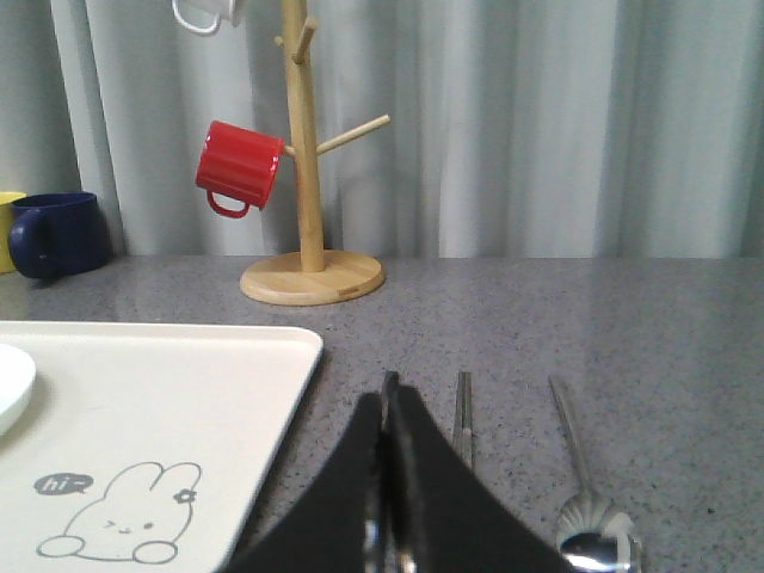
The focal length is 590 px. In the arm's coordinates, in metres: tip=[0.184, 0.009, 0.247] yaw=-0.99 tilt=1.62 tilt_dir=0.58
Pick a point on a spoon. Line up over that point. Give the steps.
Spoon: at (598, 542)
Spot straight below the gripper: below the image
Error right in the image: about 0.090 m
Error up in the image: about 0.117 m
Image right, in the arm's axes = (cos(yaw), sin(yaw)) = (cos(-0.99), sin(-0.99)) = (0.549, -0.836)
Image up, in the arm's axes = (-sin(yaw), cos(yaw)) = (0.836, 0.549)
Move = error right * image right + error up * image up = 0.090 * (0.549, -0.836) + 0.117 * (0.836, 0.549) = (0.147, -0.011) m
Goal = tip + move = (0.184, 0.009) + (0.147, -0.011) = (0.331, -0.002) m
Length of the move = sqrt(0.147^2 + (-0.011)^2) = 0.147 m
Lined up before moving (within 0.02 m)? 0.147 >= 0.02, so no
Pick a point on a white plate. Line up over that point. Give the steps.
White plate: at (19, 390)
Spot straight below the gripper: below the image
Error right in the image: about -0.247 m
Error up in the image: about 0.248 m
Image right, in the arm's axes = (cos(yaw), sin(yaw)) = (cos(-0.99), sin(-0.99)) = (0.549, -0.836)
Image up, in the arm's axes = (-sin(yaw), cos(yaw)) = (0.836, 0.549)
Move = error right * image right + error up * image up = -0.247 * (0.549, -0.836) + 0.248 * (0.836, 0.549) = (0.072, 0.343) m
Goal = tip + move = (0.184, 0.009) + (0.072, 0.343) = (0.256, 0.352) m
Length of the move = sqrt(0.072^2 + 0.343^2) = 0.350 m
Lined up before moving (within 0.02 m)? 0.350 >= 0.02, so no
